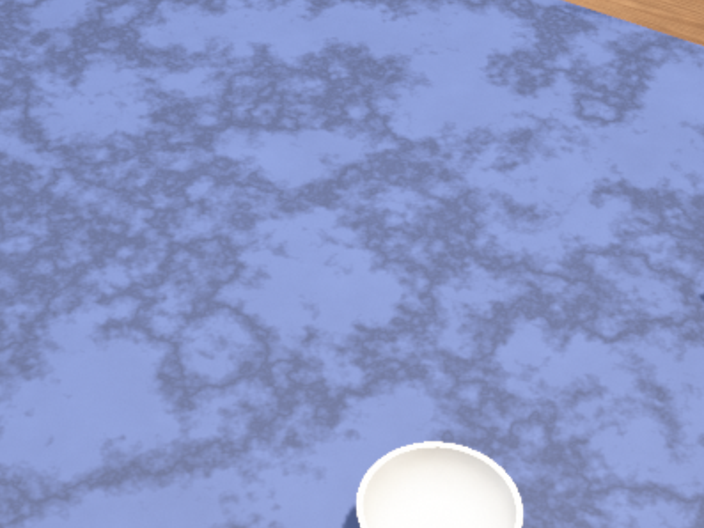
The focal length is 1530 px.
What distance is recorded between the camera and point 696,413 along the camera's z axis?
31.82 inches

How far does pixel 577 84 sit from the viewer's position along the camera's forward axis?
1.01 metres

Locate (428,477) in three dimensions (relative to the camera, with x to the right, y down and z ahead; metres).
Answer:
(0.038, 0.105, 0.754)

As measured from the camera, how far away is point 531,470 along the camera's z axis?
776mm

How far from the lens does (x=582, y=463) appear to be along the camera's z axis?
780mm

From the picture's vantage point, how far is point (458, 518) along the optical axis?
747 mm

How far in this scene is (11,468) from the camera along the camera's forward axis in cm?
76.2

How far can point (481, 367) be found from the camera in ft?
2.71

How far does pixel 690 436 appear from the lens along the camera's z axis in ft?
2.61

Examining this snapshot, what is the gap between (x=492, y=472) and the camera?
0.74 m
